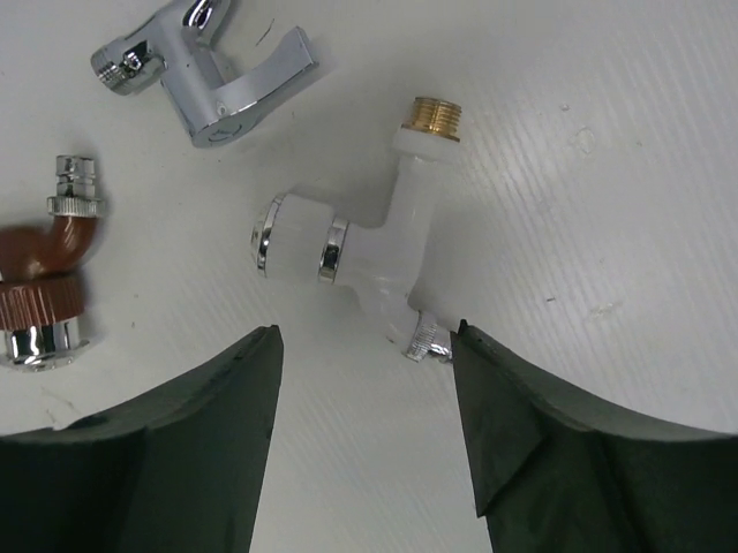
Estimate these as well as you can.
(1) If the brown faucet at pixel (42, 298) had been mistakenly moved to exactly where the short white pipe fitting at pixel (301, 242) is, which way would it need to go back in the image, left or right?
Solution: Left
(2) If a box is put right beside the brown faucet at pixel (42, 298) on its right-hand side in the picture, is it horizontally closer to the short white pipe fitting at pixel (301, 242) than the brown faucet at pixel (42, 298) is?
Solution: Yes
